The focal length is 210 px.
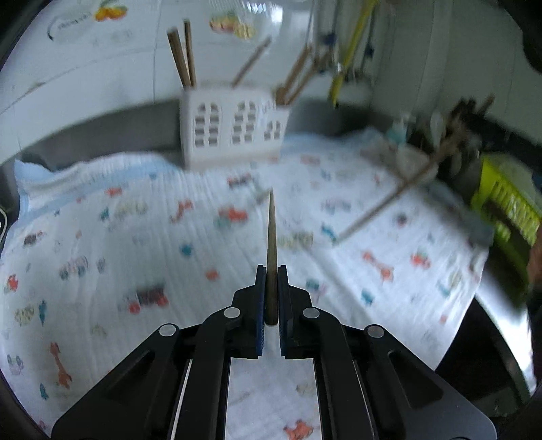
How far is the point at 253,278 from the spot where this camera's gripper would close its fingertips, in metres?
0.077

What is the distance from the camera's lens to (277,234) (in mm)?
250

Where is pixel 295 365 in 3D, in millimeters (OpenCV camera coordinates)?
(19, 121, 142)

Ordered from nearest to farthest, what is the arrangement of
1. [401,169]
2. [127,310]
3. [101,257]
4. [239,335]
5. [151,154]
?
[239,335], [127,310], [101,257], [151,154], [401,169]

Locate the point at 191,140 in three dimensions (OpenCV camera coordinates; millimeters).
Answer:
(-126, -122, 291)

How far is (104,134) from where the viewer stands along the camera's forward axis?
26.2cm

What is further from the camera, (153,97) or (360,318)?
(153,97)

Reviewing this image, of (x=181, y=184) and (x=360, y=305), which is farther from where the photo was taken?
(x=181, y=184)

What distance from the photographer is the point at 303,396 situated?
0.120 metres

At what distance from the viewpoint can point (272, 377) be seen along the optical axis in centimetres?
13.1

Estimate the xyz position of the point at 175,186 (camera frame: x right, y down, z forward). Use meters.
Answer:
(-0.150, -0.050, 0.294)

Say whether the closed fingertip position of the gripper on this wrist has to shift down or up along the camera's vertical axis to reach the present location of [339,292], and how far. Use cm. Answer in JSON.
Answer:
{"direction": "down", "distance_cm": 4.1}

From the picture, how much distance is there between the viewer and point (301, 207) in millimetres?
295

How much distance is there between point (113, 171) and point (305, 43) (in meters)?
0.491

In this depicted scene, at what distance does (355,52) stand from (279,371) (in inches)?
26.41

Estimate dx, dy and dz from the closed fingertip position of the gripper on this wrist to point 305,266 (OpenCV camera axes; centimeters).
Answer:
(3.5, 1.7, 8.9)

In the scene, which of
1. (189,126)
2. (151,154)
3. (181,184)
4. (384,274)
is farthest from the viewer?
(151,154)

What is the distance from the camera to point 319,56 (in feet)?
1.300

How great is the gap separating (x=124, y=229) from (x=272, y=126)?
0.289 m

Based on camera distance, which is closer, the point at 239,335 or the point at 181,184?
the point at 239,335

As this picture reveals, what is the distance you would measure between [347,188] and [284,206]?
142mm

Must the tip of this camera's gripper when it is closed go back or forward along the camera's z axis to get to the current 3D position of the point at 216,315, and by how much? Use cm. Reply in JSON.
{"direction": "back", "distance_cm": 5.5}

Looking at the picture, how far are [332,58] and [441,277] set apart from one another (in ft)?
1.675

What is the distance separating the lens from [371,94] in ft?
1.850

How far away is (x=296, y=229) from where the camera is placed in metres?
0.261

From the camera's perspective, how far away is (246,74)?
1.174ft

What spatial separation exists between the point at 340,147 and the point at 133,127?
1.618 ft
